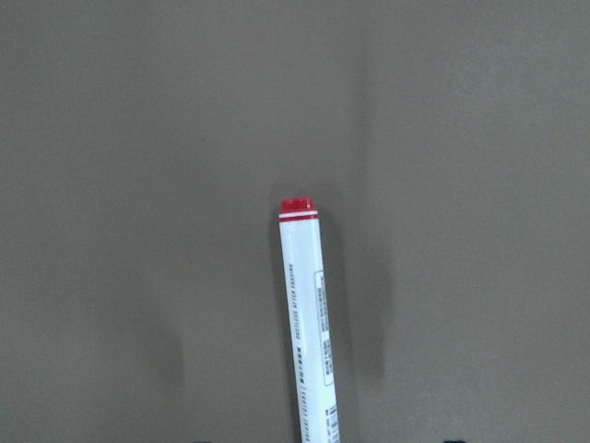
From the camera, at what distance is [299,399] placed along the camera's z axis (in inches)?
6.79

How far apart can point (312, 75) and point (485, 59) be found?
0.074 m

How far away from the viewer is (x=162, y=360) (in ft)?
0.596

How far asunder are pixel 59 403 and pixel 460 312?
0.175 metres

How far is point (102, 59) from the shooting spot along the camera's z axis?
180 mm

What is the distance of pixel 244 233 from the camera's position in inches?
7.14

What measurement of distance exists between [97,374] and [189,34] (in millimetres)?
149

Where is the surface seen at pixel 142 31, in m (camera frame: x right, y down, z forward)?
(-0.064, -0.080, 0.180)

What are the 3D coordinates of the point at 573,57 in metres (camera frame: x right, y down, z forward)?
(0.119, -0.071, 0.182)

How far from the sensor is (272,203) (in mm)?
181

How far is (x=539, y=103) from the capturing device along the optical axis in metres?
0.182

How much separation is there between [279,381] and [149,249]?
7.9 centimetres

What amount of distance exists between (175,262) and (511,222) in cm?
14.4

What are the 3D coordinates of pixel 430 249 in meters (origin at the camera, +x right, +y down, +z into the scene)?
(0.058, 0.011, 0.182)

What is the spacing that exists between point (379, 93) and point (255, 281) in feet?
0.312

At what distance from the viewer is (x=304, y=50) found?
0.593ft

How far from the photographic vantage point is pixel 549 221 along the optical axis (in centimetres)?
18.3

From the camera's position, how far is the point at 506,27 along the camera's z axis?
18.2 centimetres
